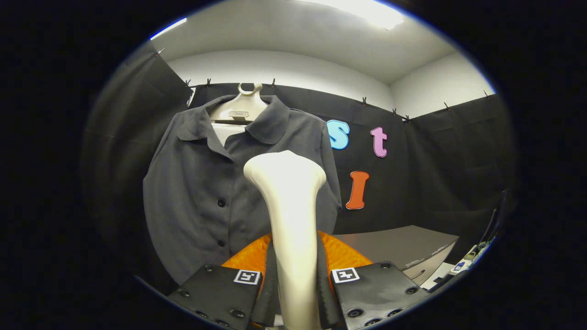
* **closer one (the surface at (x=260, y=215), the cream-white garment steamer seen at (x=290, y=206)):** The cream-white garment steamer seen at (x=290, y=206)
* **the dark grey buttoned shirt seen at (x=202, y=192) z-depth:** 246 mm
* **the grey tabletop seen at (x=399, y=245) depth estimate:** 389 mm
